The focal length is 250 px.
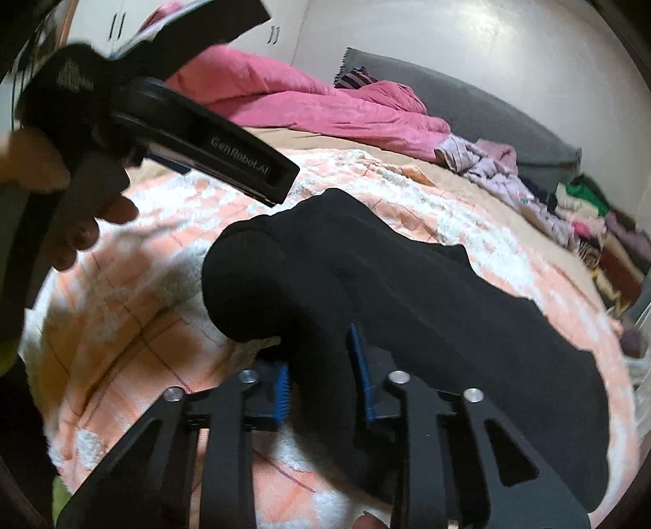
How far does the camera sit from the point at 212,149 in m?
0.076

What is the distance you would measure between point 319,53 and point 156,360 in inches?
112.91

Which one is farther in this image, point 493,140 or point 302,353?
point 493,140

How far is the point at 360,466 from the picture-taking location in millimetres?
82

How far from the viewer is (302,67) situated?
2.052 m

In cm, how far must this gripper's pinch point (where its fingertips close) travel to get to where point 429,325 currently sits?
6.6

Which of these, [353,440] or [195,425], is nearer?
[195,425]

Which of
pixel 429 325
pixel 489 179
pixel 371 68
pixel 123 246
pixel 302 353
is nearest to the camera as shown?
pixel 302 353

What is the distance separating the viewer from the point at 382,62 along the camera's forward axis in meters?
1.540

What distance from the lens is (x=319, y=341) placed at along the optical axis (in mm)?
109

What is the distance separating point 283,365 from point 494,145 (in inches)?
72.16

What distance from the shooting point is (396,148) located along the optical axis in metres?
0.743

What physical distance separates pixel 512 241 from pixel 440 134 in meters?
0.692

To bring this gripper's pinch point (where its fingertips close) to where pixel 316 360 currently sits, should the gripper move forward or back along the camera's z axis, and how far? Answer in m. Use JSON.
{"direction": "back", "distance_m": 0.023}

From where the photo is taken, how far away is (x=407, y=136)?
0.755 meters

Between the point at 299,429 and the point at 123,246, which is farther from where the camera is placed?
the point at 123,246

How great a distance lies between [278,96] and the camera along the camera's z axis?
67.8cm

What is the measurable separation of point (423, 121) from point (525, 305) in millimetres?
1150

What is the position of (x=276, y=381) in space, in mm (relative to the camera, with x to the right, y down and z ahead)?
(-16, 40, 80)

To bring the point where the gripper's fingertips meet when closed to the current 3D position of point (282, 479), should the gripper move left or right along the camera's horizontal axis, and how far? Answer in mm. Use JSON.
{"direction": "left", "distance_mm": 21}

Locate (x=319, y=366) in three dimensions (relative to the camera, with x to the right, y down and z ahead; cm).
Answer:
(-0.2, 4.4, 10.5)

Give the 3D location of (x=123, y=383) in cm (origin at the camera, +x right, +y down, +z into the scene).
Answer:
(-11.0, 6.4, 9.3)

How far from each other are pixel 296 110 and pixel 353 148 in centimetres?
24.7

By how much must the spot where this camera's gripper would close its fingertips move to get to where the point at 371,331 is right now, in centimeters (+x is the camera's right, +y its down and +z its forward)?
(2.5, -0.1, 0.4)

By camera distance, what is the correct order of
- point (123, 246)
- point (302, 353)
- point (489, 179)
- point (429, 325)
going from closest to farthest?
point (302, 353), point (429, 325), point (123, 246), point (489, 179)

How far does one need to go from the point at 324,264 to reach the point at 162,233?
154 millimetres

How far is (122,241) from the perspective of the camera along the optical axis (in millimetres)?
166
